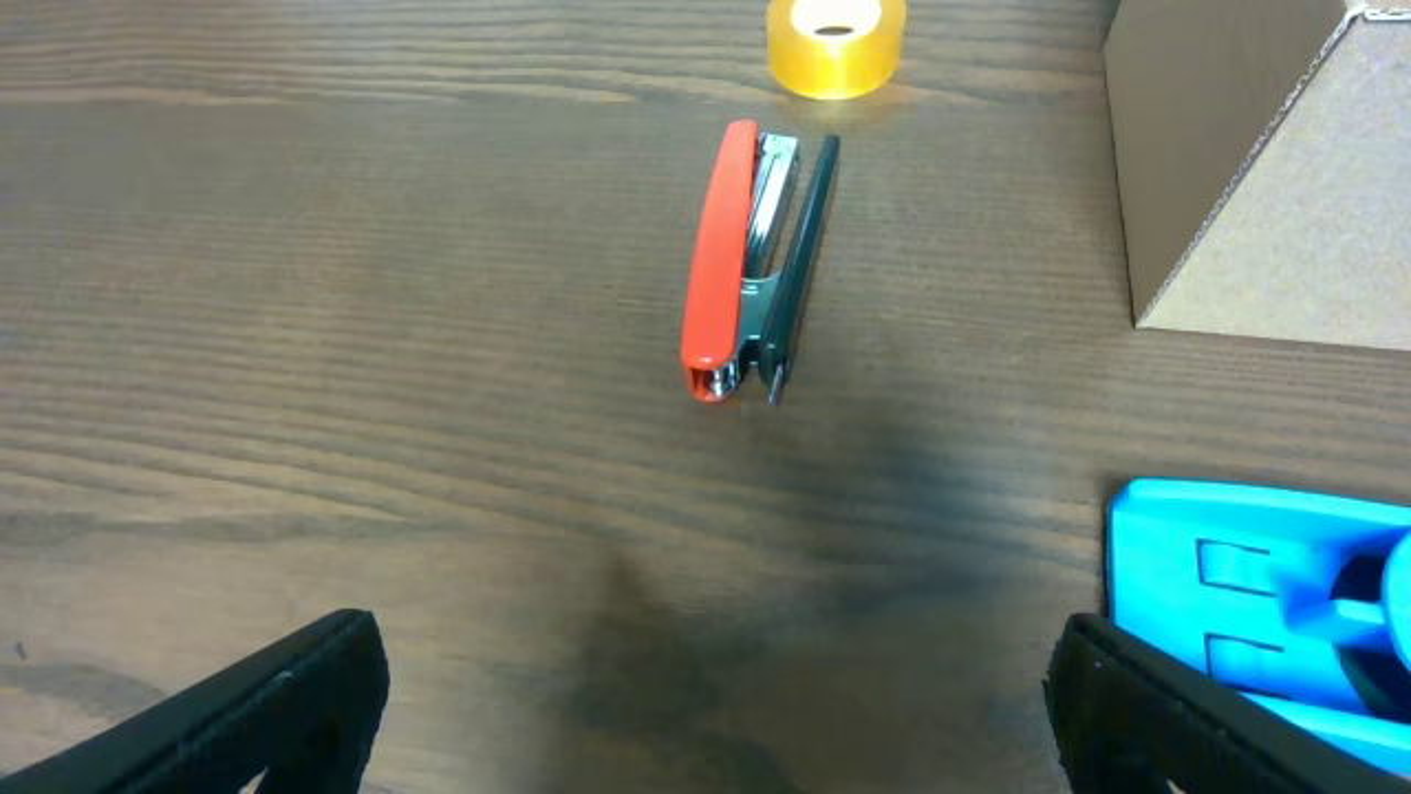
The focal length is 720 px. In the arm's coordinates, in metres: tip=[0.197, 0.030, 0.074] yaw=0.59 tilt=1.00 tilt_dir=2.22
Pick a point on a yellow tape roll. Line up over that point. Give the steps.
Yellow tape roll: pixel (834, 36)
Spot straight below the gripper: (739, 728)
Offset right in the image ≈ 0.040 m
Offset up in the image ≈ 0.225 m
Image right, in the arm's axes = (cos(yaw), sin(yaw)) = (cos(0.59), sin(0.59)) = (0.831, 0.556)
Image up, in the arm's axes = (-sin(yaw), cos(yaw)) = (-0.556, 0.831)
Move = offset right × image right + offset up × image up = 0.040 × (0.831, 0.556) + 0.225 × (-0.556, 0.831) = (-0.092, 0.209) m
Target = tip + move = (0.197, 0.030) + (-0.092, 0.209) = (0.105, 0.239) m
Distance to move = √((-0.092)² + 0.209²) = 0.228 m
Already lined up (within 0.02 m)? 0.228 ≥ 0.02, so no
